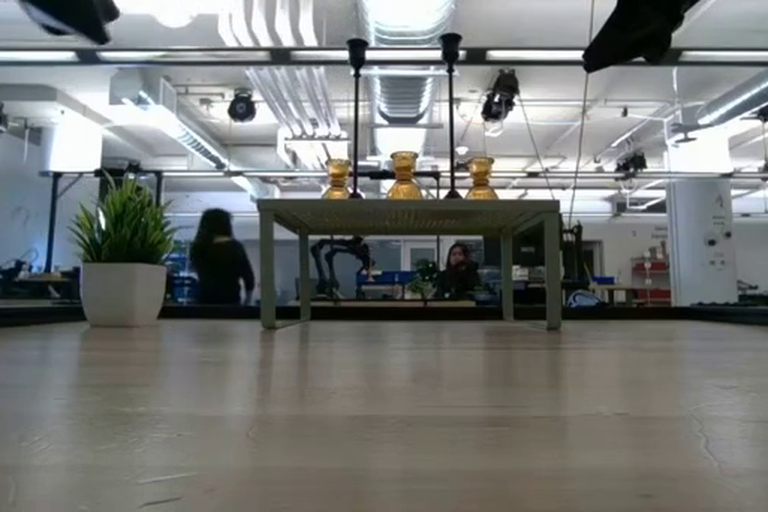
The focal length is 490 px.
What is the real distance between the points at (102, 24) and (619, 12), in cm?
47.9
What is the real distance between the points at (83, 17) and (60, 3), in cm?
2.4
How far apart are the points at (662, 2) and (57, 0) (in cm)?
52.9
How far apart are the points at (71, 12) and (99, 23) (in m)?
0.024
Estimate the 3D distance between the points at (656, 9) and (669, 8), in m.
0.066
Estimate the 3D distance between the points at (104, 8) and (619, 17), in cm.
49.6
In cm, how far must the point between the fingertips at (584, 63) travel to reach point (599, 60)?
2.1
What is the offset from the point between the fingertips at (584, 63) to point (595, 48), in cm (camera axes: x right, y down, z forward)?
0.2, -0.8, -2.2
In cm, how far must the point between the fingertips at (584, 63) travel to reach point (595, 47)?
2.4
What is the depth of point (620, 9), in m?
0.506
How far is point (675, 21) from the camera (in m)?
0.523
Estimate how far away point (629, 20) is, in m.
0.505
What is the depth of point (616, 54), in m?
0.547
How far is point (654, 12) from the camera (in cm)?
47.8
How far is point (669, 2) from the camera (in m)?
0.485
